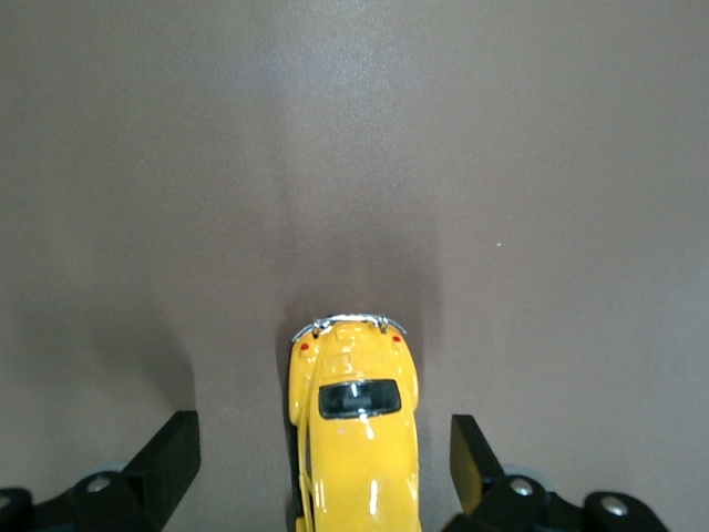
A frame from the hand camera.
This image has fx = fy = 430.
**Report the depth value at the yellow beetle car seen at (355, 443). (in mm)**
132 mm.

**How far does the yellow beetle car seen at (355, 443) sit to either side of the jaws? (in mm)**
10 mm right.

